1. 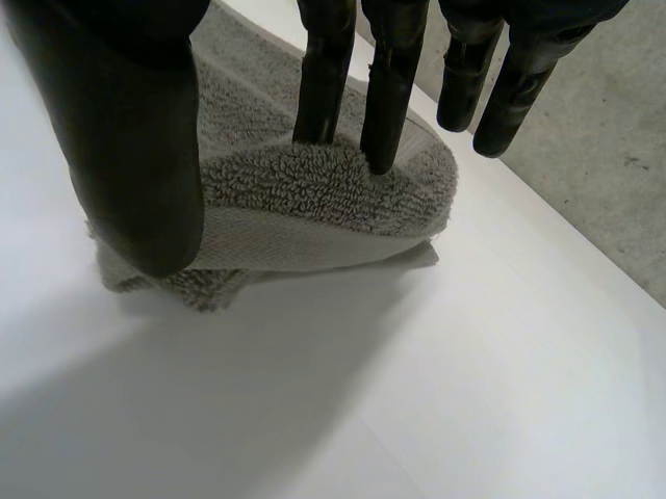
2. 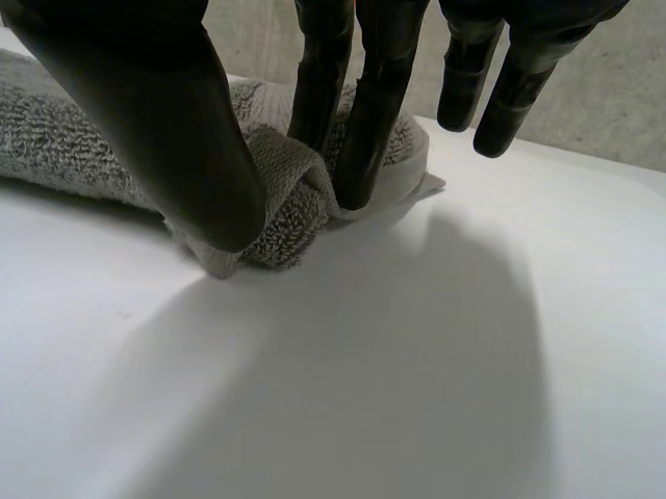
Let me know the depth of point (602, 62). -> around 526 mm
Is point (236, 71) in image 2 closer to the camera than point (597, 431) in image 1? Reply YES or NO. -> NO
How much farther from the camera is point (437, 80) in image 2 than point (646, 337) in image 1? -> 165 mm
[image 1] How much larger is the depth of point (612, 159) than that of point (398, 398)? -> around 326 mm
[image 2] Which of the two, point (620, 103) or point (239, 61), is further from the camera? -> point (239, 61)
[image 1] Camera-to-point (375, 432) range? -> around 193 mm
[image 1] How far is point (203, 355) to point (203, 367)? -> around 6 mm
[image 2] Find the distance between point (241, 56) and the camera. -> around 684 mm
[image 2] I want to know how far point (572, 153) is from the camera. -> around 561 mm
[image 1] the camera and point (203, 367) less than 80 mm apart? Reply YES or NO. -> NO
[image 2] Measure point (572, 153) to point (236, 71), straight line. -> around 539 mm
